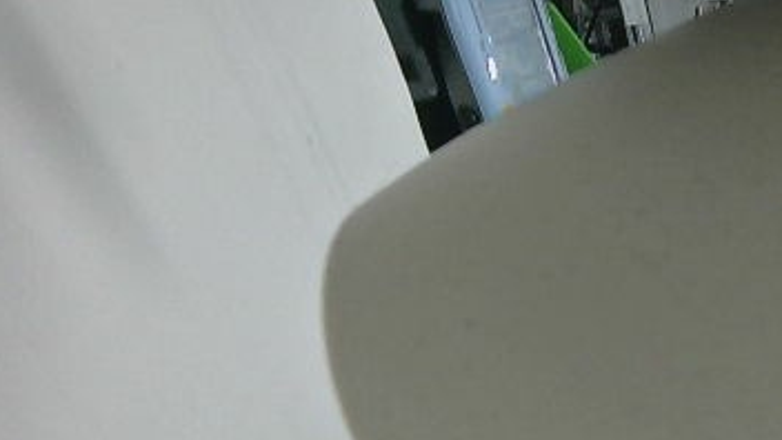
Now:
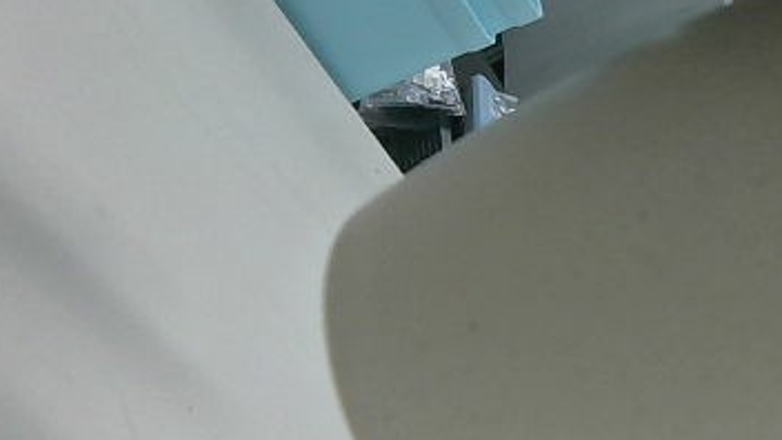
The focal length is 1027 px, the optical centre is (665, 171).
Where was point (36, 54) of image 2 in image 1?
out of view
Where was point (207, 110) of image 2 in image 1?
out of view
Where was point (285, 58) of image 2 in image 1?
out of view
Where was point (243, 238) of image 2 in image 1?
out of view
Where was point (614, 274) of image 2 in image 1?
moved
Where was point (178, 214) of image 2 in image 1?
out of view
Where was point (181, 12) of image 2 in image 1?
out of view
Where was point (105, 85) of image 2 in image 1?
out of view
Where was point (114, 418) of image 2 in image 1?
out of view
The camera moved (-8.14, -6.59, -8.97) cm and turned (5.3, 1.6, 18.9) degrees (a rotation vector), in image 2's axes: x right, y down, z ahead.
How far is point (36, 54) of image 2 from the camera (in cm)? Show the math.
In image 1: out of view, so can't triangulate
Depth by eye ~ 32.9 cm
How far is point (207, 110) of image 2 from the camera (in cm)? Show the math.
In image 1: out of view, so can't triangulate
Depth by eye ~ 41.8 cm
